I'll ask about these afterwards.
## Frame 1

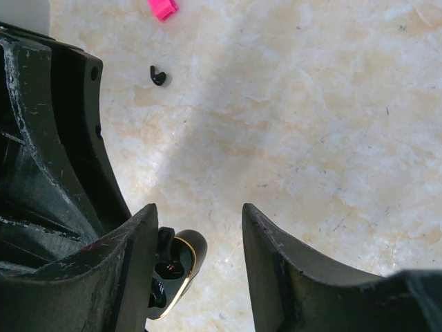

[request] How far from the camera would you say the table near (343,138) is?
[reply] Approx. 31.4cm.
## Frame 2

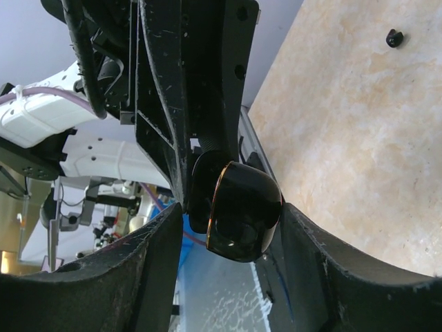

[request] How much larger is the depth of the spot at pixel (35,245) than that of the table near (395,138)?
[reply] Approx. 287.9cm.
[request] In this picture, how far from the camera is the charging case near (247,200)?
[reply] Approx. 13.6cm.
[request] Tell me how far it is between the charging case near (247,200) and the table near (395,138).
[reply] Approx. 25.6cm.
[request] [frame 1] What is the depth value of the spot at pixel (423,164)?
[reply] Approx. 29.4cm.
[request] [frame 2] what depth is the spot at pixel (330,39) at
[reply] Approx. 48.2cm.
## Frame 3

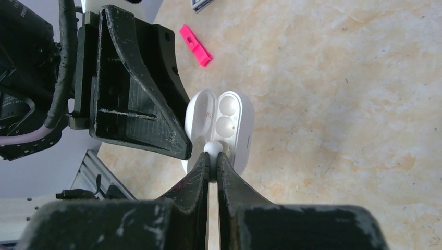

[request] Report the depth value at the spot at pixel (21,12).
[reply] Approx. 18.6cm.
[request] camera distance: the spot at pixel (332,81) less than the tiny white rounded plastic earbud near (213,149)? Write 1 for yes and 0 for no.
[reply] 0
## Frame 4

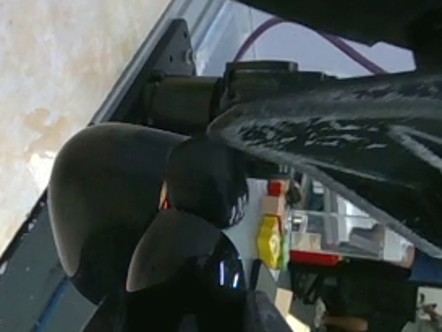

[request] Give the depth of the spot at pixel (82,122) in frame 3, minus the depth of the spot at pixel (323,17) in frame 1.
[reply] -15.4cm.
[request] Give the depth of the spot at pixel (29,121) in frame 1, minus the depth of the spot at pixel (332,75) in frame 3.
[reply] -21.2cm.
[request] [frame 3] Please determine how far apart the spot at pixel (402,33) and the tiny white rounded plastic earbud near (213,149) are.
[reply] Approx. 31.1cm.
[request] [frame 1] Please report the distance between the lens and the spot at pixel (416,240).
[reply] Approx. 29.2cm.
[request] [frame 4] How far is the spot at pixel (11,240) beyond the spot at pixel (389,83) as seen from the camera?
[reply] Approx. 28.1cm.
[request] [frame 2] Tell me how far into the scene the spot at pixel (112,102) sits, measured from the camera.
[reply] Approx. 30.8cm.
